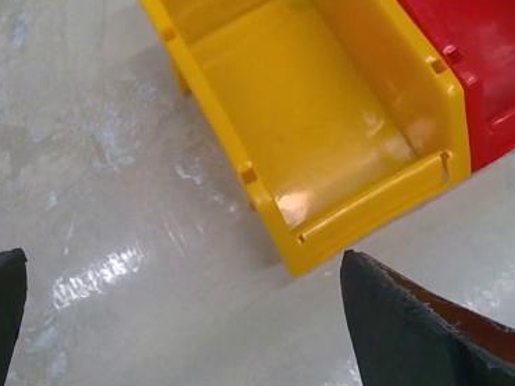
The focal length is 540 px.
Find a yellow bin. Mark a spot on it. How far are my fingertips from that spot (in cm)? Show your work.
Where the fingertips would meet: pixel (181, 262), depth ≈ 14.8 cm
Yellow bin: pixel (333, 106), depth ≈ 36.0 cm
Forward = object depth − fingertip depth = 36.0 − 14.8 = 21.2 cm
Right of the fingertips ≈ 9.0 cm
Down from the fingertips ≈ -6.8 cm
Distance = √(forward² + right² + down²) = √(21.2² + 9.0² + (-6.8)²) = 24.0 cm
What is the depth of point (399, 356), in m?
0.10
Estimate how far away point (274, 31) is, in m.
0.37
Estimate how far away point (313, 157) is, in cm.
35.5
